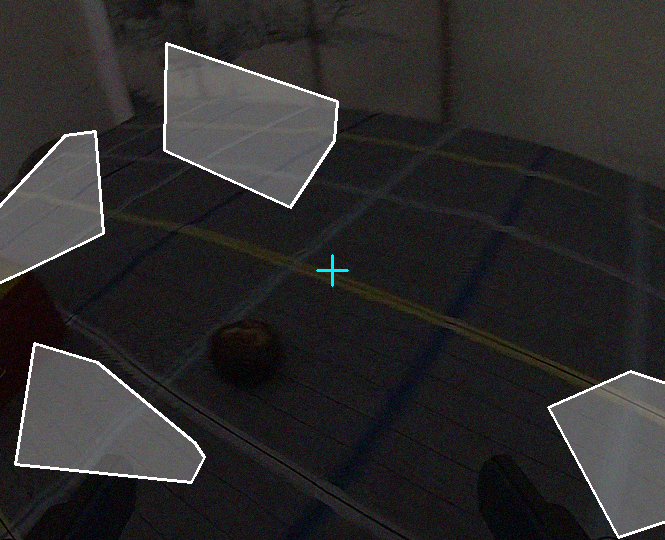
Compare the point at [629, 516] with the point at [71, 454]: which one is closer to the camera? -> The point at [629, 516], it seems.
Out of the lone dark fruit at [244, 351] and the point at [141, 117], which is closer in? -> The lone dark fruit at [244, 351], I think.
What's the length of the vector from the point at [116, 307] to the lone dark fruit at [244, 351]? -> Around 11.6 cm.
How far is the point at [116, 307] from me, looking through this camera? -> Roughly 25.0 cm.
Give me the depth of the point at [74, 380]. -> The depth is 20.2 cm.
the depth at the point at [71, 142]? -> Estimated at 148.9 cm.
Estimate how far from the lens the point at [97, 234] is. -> It's 33.5 cm away.
